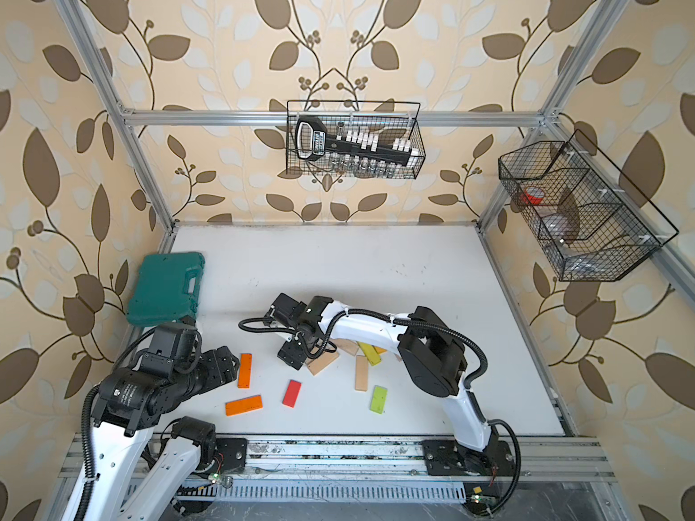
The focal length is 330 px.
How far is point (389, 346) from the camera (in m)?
0.544
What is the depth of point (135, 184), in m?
1.077
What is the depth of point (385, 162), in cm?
87.3
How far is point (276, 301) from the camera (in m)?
0.736
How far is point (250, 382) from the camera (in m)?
0.875
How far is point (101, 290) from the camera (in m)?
0.888
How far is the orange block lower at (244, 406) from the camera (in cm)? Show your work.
Edges: (225, 410), (262, 401)
True span ≈ 9.2 cm
Span in pixels = √((262 − 225)² + (410 − 401)²) = 38 px
Depth = focal length × true span / span in pixels = 330 × 9.2 / 38 = 79.9 cm
